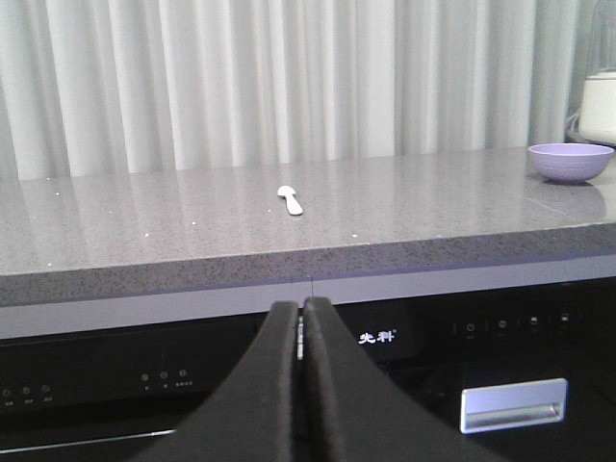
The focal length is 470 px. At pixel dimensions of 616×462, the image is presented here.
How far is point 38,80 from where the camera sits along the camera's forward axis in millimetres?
1158

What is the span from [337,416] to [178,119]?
1163 mm

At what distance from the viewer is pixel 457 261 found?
626mm

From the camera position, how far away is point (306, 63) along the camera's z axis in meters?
1.193

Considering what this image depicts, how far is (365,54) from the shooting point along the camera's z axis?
1192 mm

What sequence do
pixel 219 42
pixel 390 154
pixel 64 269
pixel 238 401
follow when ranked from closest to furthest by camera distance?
pixel 238 401 → pixel 64 269 → pixel 219 42 → pixel 390 154

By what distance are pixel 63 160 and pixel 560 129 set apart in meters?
1.289

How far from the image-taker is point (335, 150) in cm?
122.2

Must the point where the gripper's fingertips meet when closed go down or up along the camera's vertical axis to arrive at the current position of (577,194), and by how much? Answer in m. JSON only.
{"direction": "up", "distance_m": 0.055}

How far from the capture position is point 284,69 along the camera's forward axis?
1151mm

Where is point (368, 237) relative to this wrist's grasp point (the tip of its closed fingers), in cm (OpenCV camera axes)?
(9.3, 0.5, 51.2)

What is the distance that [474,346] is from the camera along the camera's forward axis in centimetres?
67.9

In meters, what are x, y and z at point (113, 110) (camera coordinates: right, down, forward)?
(-0.456, -0.249, 1.187)

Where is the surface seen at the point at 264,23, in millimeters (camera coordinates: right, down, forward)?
(-80, -448, 1148)

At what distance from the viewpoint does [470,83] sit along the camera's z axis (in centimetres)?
122.1

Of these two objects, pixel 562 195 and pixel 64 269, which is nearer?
pixel 64 269

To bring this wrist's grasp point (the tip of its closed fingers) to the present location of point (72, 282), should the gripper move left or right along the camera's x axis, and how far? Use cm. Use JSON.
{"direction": "left", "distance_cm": 27.2}

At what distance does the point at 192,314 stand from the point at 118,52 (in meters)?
0.758

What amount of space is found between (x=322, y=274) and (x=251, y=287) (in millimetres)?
93

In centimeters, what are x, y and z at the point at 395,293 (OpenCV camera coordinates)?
(13.1, 11.1, 64.2)

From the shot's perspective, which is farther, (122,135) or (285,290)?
(122,135)

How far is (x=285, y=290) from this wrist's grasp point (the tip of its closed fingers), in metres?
0.507

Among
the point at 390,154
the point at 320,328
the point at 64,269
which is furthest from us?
the point at 390,154

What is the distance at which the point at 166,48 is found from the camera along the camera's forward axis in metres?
1.119

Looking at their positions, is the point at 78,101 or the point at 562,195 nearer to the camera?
the point at 562,195

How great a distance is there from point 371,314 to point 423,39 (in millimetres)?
802

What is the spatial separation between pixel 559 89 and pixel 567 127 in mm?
101
